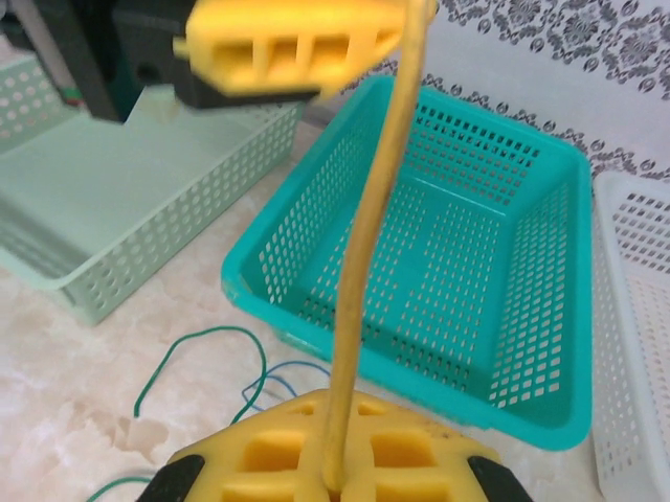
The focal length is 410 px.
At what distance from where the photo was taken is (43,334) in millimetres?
337

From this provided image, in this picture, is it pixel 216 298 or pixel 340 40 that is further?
pixel 216 298

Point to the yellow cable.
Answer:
(361, 261)

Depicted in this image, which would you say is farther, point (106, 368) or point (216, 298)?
point (216, 298)

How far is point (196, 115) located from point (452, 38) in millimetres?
330

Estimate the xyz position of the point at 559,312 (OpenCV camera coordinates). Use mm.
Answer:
(181, 46, 331)

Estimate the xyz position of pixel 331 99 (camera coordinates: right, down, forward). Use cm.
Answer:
(-0.6, -21.8, 57.5)

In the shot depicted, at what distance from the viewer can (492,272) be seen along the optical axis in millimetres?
456

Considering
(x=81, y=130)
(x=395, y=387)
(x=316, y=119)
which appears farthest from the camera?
(x=316, y=119)

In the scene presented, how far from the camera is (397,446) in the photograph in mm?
71

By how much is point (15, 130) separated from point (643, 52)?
657mm

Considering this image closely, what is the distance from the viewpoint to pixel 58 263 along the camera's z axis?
37.5cm

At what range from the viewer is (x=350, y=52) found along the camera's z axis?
0.346 ft

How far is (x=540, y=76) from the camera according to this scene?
456mm

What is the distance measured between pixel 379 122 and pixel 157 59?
43.0cm

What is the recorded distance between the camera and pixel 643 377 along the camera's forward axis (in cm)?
28.2

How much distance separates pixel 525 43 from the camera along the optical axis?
1.442 ft

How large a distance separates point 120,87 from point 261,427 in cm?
9.0
